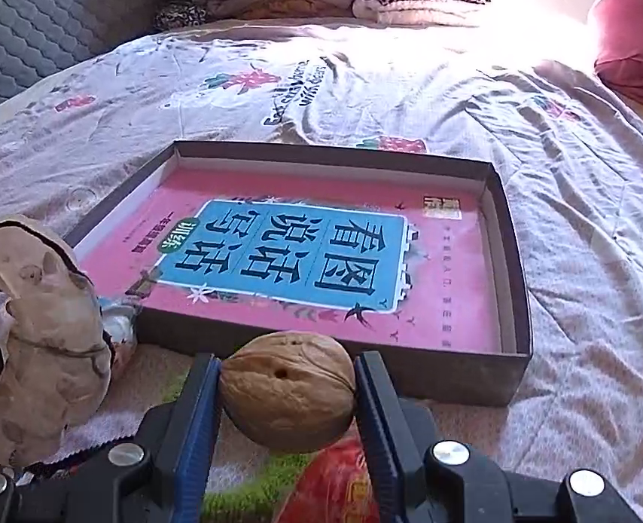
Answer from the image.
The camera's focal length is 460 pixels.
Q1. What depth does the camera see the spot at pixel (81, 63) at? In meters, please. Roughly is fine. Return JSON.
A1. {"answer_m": 0.89}

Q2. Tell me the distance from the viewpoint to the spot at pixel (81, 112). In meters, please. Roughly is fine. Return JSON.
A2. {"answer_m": 0.57}

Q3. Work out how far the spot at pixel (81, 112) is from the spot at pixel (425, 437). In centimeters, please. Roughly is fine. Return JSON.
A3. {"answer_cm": 66}

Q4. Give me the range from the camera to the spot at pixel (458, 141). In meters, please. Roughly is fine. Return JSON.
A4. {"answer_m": 0.47}

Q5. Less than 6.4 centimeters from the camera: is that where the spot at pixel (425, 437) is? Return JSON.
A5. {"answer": false}

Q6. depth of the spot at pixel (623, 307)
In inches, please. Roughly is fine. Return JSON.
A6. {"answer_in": 10}

